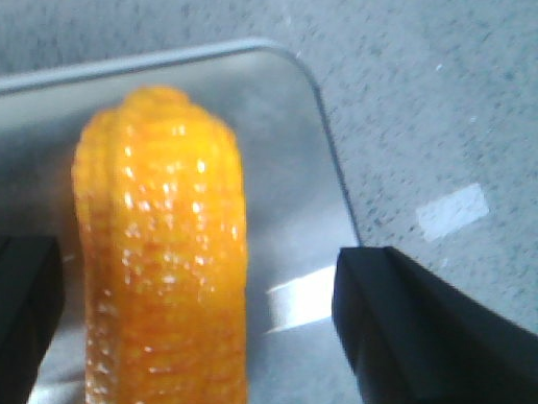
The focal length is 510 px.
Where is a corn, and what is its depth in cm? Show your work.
Position in the image: (159, 185)
Endpoints: (84, 265), (247, 257)
Apparent size = √((247 − 84)² + (265 − 257)²) = 163 px
Real size ≈ 3.9 cm
Distance from the camera = focal length × real size ÷ apparent size = 510 × 3.9 ÷ 163 = 12.2 cm
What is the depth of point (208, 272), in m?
0.117
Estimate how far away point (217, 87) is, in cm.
17.0
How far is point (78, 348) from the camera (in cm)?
14.3
